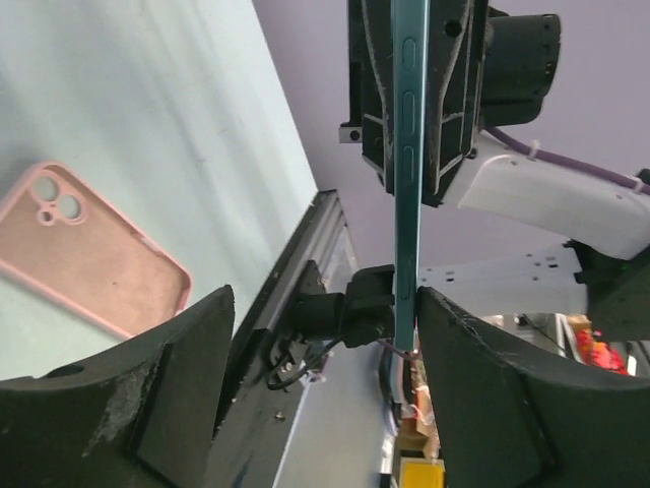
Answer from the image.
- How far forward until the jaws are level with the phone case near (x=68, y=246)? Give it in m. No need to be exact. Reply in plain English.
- About 0.08m along the axis.
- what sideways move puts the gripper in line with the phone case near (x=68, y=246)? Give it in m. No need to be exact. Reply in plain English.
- Something like 0.17m left.
